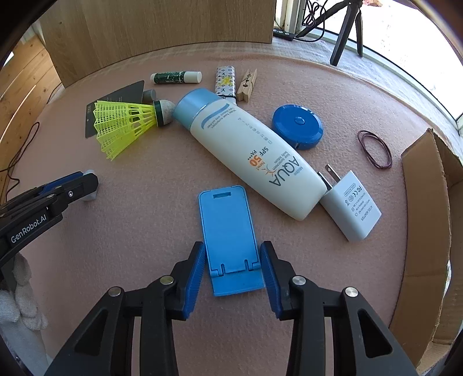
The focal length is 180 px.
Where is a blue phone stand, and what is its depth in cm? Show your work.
Location: (229, 228)
Edge pixels: (219, 188), (239, 293)
Size in the image = sqrt((239 - 219)^2 + (293 - 188)^2) = 107 px
Actual size ≈ 7.7 cm
Depth = focal length * actual size / size in the image = 180 * 7.7 / 107 = 13.0 cm
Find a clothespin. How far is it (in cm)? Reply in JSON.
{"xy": [247, 84], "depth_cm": 16.4}
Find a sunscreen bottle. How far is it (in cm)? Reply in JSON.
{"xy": [249, 156], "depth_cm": 12.2}
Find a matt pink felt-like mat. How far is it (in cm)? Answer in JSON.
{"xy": [150, 220], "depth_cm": 13.4}
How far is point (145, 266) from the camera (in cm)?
12.3
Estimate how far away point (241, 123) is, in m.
0.13
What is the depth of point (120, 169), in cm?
15.0
